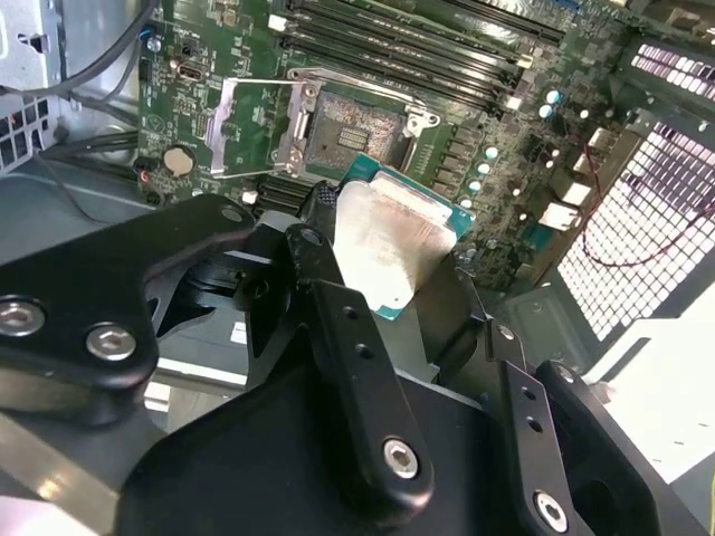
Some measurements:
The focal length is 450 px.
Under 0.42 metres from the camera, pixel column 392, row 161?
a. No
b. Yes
b
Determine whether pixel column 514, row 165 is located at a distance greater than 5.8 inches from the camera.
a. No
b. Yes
b
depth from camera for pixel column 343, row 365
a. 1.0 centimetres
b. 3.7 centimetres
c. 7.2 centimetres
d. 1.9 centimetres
c
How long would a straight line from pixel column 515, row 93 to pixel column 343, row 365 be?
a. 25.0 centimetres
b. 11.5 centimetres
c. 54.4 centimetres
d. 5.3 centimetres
a
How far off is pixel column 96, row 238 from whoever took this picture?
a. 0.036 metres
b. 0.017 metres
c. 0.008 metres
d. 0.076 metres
d
